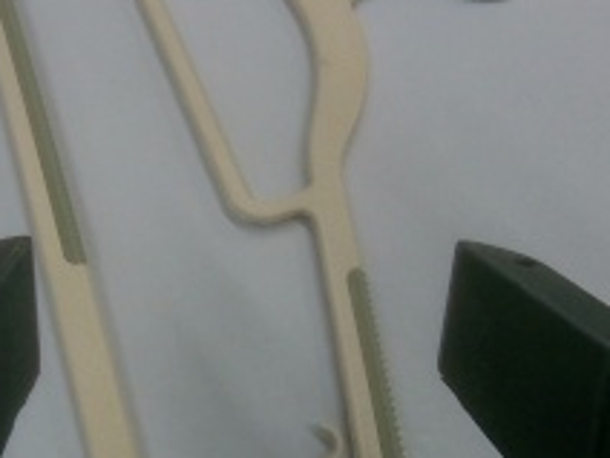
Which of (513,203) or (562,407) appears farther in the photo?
(513,203)

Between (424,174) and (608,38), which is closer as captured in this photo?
(424,174)

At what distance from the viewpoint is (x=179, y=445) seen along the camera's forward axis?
15.9 centimetres

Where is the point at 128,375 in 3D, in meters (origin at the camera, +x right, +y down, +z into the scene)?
(-0.048, 0.040, 0.165)

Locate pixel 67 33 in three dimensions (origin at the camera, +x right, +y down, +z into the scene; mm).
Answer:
(-84, -70, 212)

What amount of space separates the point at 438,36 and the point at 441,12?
11 millimetres

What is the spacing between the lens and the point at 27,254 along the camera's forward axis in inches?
3.51

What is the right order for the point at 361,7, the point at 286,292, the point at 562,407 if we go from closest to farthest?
the point at 562,407
the point at 286,292
the point at 361,7

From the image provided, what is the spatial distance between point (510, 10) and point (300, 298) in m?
0.142

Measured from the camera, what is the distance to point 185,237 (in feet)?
0.609

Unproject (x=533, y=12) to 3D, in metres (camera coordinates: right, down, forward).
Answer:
(0.082, -0.079, 0.250)

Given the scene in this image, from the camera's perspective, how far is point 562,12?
0.826ft

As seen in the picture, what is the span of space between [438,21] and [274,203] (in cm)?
10.0

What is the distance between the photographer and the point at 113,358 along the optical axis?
0.539 ft

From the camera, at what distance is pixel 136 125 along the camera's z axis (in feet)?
0.655

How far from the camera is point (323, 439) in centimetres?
16.7

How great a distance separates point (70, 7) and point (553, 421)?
205mm

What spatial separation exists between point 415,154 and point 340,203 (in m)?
0.034

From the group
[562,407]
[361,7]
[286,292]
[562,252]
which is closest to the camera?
[562,407]

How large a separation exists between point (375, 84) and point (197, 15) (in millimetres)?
68

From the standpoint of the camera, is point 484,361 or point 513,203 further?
point 513,203

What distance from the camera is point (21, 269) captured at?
0.087 metres

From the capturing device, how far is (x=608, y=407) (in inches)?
3.01
